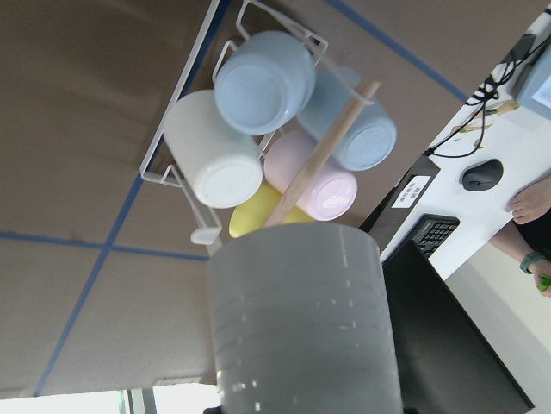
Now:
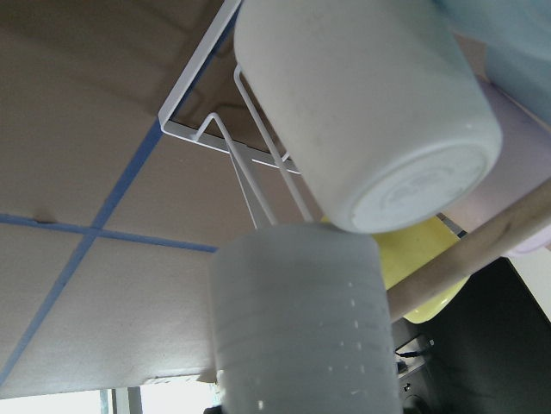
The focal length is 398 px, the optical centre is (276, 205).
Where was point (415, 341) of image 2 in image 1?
hidden
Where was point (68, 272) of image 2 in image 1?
[92, 278]
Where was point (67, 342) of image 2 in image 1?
[93, 340]
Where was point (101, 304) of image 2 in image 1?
[115, 305]
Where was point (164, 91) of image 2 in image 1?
[141, 156]
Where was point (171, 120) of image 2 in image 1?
[148, 171]
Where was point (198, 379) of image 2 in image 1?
[200, 381]
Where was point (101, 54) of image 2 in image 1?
[105, 141]
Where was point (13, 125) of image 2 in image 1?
[60, 183]
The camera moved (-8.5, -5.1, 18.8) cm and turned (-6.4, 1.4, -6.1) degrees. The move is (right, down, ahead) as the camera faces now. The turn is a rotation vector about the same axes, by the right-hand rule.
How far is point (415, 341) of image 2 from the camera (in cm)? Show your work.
In image 1: hidden, so can't triangulate
Estimated depth ≈ 67.3 cm
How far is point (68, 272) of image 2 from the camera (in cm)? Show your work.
In image 1: (92, 278)
Lens distortion: small
Corrected for the turn = (92, 278) rotated by (6.4, -1.4, 6.1) degrees = (78, 213)
Shift in y = 213 - 272 = -59 px
Pixels from centre = 213 - 205 = 8 px
Depth = (focal length * move down - pixels from centre * move ahead) / shift = (398 * (-5.1) - 8 * 18.8) / (-59) = (-2029.8 - 150.4) / (-59) = -2180.2 / (-59) = 37.0 cm
